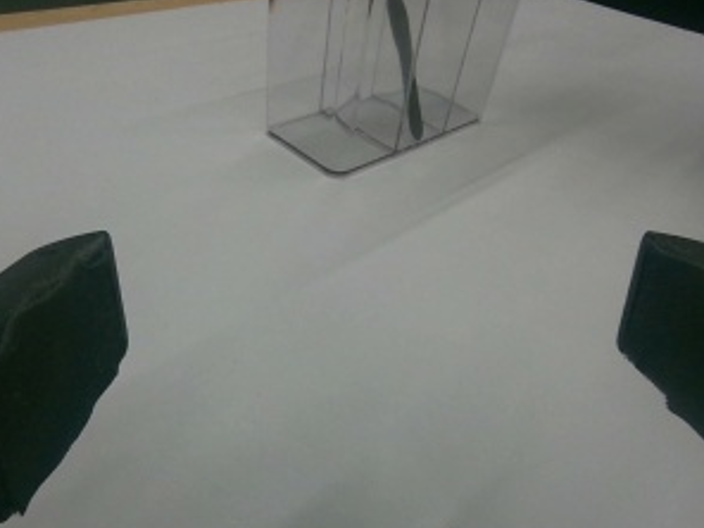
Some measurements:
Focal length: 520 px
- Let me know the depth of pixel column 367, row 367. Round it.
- Depth: 17 cm.
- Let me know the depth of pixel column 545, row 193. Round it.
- Depth: 27 cm.
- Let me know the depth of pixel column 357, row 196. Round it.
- Depth: 25 cm.
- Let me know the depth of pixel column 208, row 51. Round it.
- Depth: 36 cm.
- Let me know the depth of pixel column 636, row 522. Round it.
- Depth: 15 cm.
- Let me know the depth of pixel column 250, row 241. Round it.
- Depth: 21 cm.
